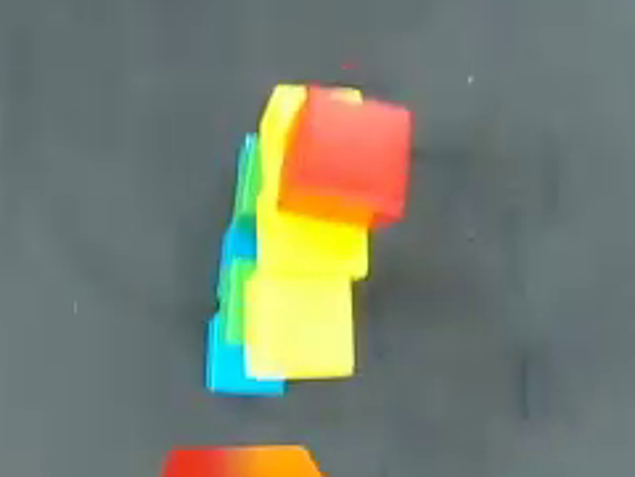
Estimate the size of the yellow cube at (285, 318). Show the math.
Physical size ~ 3.1 cm
Endpoints: (247, 318), (350, 318)
Apparent size = 350 - 247 = 103 px
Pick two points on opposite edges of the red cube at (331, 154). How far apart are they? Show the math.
Physical size ~ 3.3 cm
Endpoints: (286, 145), (408, 170)
Apparent size = sqrt((408 - 286)**2 + (170 - 145)**2) = 125 px
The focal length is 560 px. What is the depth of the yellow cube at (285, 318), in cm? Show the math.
Distance = focal length * physical size / apparent size = 560 * 3.1 / 103 = 16.9 cm
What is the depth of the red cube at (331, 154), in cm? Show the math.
Distance = focal length * physical size / apparent size = 560 * 3.3 / 125 = 14.8 cm
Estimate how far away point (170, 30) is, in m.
0.260
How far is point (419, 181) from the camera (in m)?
0.270
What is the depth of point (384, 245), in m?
0.265
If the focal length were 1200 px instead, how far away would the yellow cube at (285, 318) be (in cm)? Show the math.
Distance = focal length * physical size / apparent size = 1200 * 3.1 / 103 = 36.1 cm
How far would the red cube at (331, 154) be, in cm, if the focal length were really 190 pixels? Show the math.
Distance = focal length * physical size / apparent size = 190 * 3.3 / 125 = 5.0 cm
